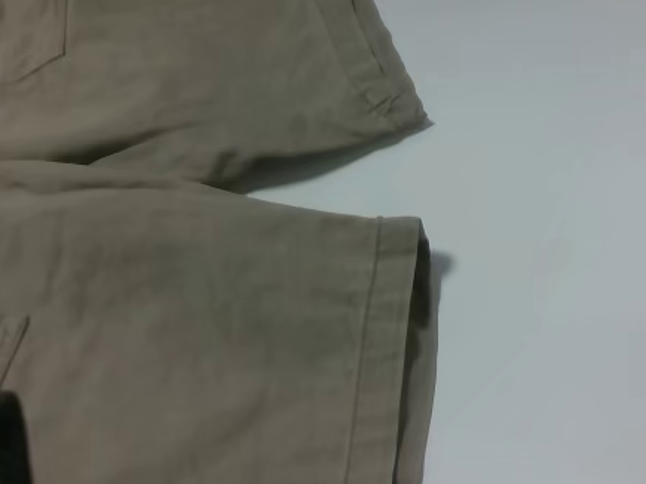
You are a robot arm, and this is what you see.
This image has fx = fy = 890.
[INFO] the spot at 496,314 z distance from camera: 416 millimetres
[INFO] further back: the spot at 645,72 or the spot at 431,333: the spot at 645,72
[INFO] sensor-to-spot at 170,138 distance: 492 millimetres
